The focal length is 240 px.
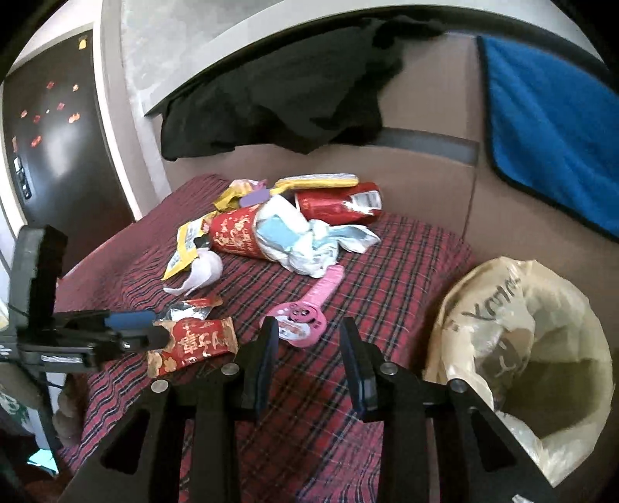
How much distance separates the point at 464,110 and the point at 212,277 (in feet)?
1.05

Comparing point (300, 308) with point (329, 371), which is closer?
point (329, 371)

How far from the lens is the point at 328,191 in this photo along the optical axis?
0.28 meters

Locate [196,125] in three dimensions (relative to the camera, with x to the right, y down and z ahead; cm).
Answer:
(-25.0, -30.6, 42.6)

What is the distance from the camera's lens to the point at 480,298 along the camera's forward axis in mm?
175

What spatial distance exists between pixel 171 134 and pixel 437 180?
604 mm

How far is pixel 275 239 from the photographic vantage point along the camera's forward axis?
229 millimetres

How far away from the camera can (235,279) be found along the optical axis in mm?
253

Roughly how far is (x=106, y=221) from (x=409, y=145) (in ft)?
7.68

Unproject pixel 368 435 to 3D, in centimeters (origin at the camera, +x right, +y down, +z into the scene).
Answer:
(4.0, 11.5, 12.3)

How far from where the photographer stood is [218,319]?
0.21 m

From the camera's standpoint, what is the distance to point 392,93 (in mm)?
213

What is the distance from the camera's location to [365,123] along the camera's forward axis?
0.24m

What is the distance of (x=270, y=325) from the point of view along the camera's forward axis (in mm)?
107

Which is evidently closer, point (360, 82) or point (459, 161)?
point (360, 82)

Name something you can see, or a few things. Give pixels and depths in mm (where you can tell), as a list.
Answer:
- blue towel (549, 128)
- beige plastic bag (542, 341)
- pink toy watch (306, 310): 191 mm
- black garment (279, 101): 258 mm

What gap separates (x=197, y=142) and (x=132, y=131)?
43.5 centimetres

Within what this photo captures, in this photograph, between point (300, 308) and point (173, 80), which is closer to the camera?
point (300, 308)
